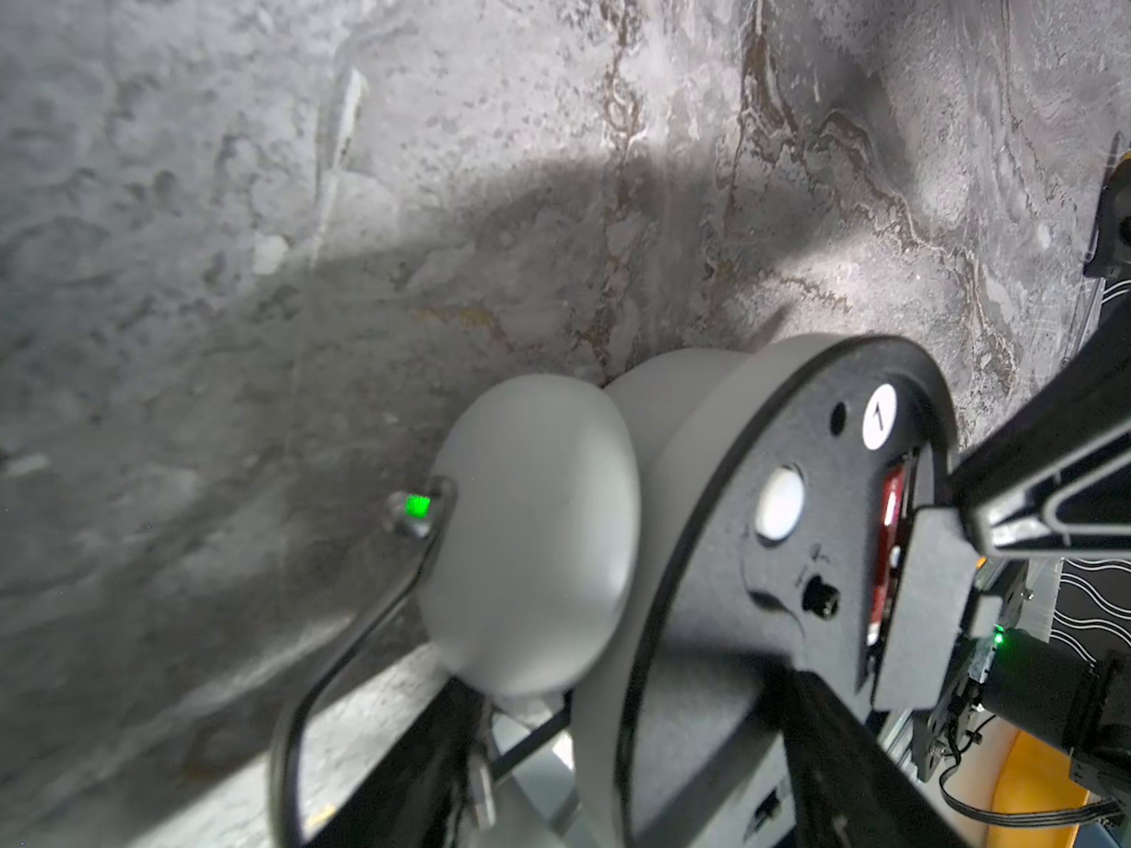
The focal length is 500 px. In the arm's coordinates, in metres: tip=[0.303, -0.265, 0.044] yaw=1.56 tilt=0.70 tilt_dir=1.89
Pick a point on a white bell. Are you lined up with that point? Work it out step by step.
White bell: pixel (537, 532)
Spot straight below the gripper: (638, 705)
Error right in the image: about -0.022 m
Error up in the image: about 0.043 m
Image right, in the arm's axes = (cos(yaw), sin(yaw)) = (cos(1.56), sin(1.56)) = (0.011, 1.000)
Image up, in the arm's axes = (-sin(yaw), cos(yaw)) = (-1.000, 0.011)
Move = error right * image right + error up * image up = -0.022 * (0.011, 1.000) + 0.043 * (-1.000, 0.011) = (-0.043, -0.022) m
Goal = tip + move = (0.303, -0.265) + (-0.043, -0.022) = (0.260, -0.287) m
Distance to move = sqrt((-0.043)^2 + (-0.022)^2) = 0.048 m
Lined up (within 0.02 m)? 0.048 >= 0.02, so no
